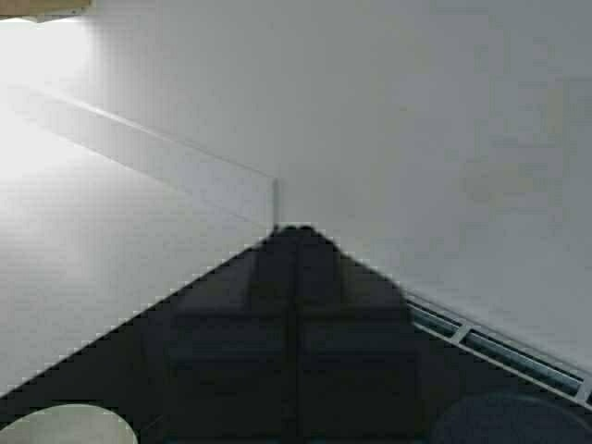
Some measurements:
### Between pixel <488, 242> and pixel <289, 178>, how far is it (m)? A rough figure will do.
About 0.34 m

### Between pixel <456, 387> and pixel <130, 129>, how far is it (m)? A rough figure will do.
About 0.81 m

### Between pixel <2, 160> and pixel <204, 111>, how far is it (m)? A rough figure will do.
About 0.55 m

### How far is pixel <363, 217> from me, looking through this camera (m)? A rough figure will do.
About 0.91 m

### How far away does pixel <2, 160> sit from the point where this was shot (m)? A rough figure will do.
About 1.28 m

